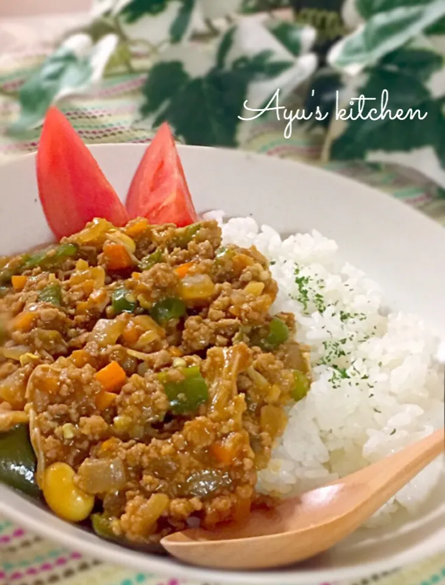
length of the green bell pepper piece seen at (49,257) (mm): 24
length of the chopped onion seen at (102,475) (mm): 16
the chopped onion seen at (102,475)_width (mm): 11
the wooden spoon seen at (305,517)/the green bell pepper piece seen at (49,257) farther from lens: green bell pepper piece
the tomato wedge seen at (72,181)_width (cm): 3
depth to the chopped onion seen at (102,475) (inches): 11
